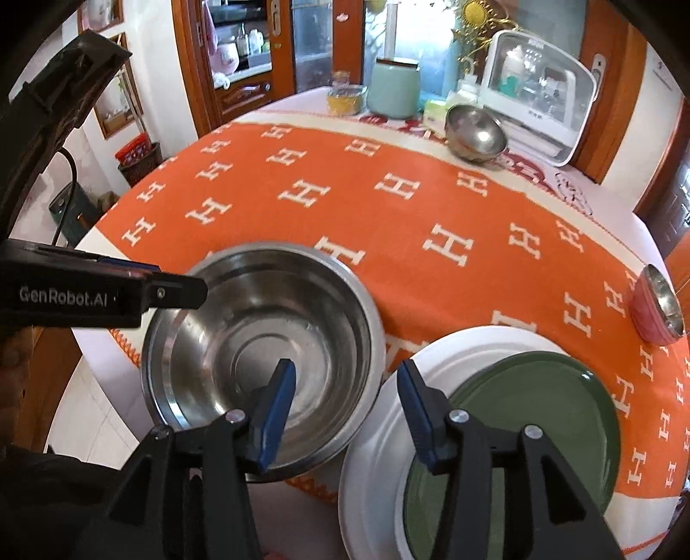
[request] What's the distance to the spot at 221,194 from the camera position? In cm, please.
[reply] About 29.7 cm
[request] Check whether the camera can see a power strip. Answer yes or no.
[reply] No
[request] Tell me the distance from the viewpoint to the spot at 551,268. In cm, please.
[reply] About 24.1 cm
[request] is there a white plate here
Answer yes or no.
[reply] Yes
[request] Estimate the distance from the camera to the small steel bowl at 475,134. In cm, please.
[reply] About 33.5 cm
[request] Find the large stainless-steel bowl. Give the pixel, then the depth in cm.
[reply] 263,362, 18.1 cm
